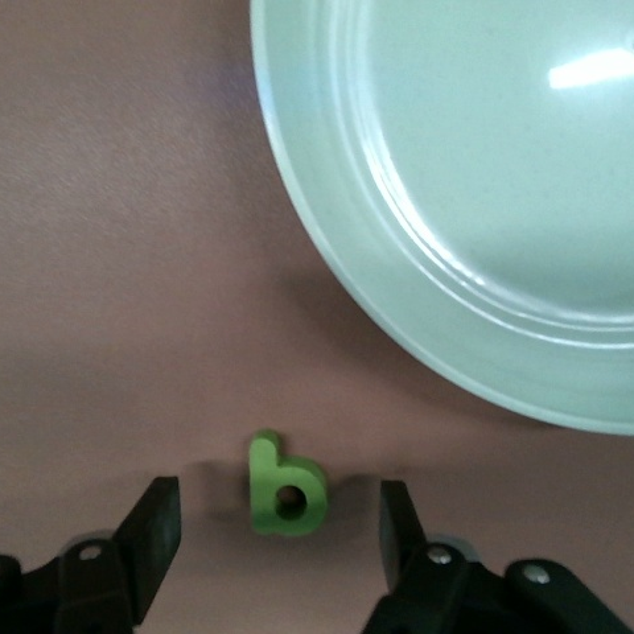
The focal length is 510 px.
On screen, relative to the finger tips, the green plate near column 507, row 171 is higher.
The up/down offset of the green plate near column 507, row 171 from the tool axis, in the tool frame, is 102 mm up.
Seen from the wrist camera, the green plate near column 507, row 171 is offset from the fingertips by 63 mm to the right.
